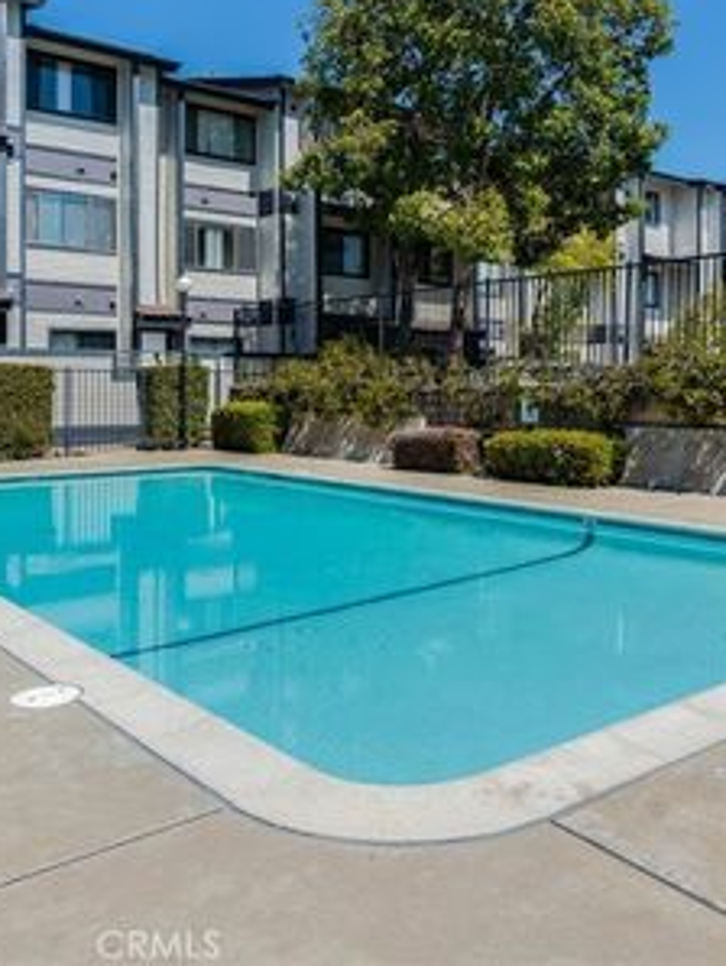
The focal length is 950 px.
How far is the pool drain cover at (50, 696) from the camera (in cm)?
437.9
